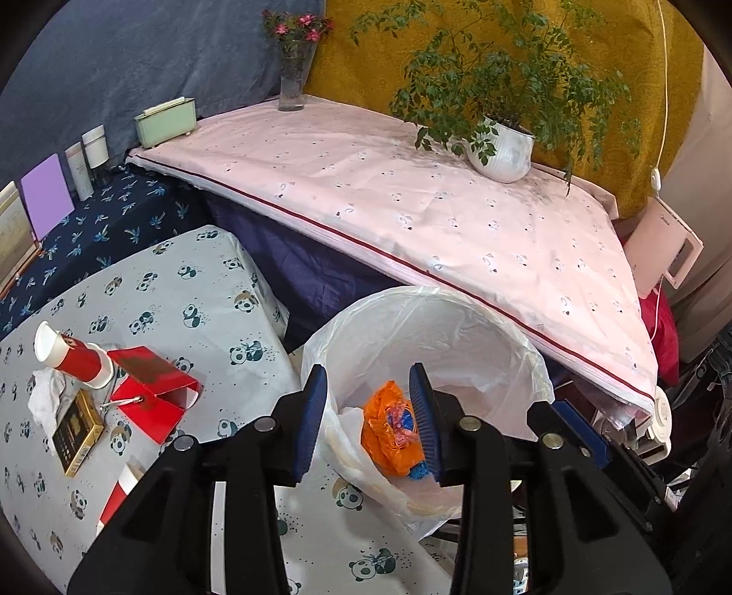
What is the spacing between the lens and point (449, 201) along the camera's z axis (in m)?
0.457

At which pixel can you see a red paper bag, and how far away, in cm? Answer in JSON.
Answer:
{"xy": [153, 392], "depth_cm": 16.9}

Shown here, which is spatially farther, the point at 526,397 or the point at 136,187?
the point at 136,187

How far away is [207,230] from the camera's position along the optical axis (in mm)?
388

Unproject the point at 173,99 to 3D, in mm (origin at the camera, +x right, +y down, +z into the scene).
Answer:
(-657, -670, 600)

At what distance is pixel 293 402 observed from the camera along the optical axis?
9.2cm

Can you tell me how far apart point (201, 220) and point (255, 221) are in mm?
196

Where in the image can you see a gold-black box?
(78, 433)

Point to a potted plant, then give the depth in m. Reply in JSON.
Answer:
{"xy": [503, 151], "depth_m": 0.501}

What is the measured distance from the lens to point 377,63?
72.0 centimetres

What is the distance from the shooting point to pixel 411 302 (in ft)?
1.096

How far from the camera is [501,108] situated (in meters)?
0.502

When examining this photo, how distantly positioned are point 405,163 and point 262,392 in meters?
0.511

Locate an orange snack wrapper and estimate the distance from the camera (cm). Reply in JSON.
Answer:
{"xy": [389, 433], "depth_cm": 35.7}

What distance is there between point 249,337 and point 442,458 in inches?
9.87

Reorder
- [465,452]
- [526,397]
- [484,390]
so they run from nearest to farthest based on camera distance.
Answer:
[465,452] → [526,397] → [484,390]

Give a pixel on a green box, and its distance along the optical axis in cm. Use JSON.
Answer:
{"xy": [165, 121], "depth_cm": 53.2}

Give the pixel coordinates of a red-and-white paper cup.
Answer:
[69,357]

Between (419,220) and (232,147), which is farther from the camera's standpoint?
(232,147)

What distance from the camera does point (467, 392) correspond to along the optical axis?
1.210ft

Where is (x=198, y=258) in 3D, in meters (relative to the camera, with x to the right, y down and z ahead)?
(-0.237, -0.054, 0.342)

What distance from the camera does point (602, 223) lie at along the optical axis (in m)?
0.546

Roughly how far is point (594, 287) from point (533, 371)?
0.797ft
